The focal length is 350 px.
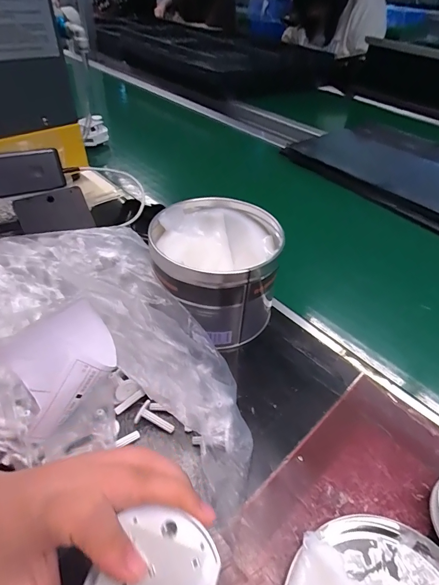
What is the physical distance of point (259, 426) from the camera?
0.965 ft

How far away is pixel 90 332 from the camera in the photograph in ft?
0.925

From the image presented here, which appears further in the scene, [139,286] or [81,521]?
[139,286]

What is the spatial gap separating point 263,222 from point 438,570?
0.308 metres

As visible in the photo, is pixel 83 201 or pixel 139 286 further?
pixel 83 201

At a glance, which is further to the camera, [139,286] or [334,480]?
[139,286]

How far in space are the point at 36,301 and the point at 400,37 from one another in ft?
4.548

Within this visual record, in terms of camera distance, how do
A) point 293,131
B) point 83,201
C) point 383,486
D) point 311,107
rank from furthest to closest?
point 311,107
point 293,131
point 83,201
point 383,486

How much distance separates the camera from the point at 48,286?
0.329m

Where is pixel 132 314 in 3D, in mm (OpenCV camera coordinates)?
(-69, 17, 276)

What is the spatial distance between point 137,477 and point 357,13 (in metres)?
1.793

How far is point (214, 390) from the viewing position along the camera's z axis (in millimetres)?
277

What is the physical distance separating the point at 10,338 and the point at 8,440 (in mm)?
76

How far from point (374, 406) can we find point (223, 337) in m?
0.152

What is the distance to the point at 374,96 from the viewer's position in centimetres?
116.1

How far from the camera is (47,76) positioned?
54.8 cm

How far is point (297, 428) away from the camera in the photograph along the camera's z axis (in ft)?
0.966

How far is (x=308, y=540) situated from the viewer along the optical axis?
22.1cm

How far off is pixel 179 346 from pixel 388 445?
0.193 m

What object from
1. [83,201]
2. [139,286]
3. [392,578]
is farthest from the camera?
[83,201]

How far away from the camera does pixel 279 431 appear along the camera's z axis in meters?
0.291

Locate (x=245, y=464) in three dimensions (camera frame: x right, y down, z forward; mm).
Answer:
(19, 126, 249)

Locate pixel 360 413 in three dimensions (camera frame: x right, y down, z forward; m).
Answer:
(0.126, 0.108, 0.306)
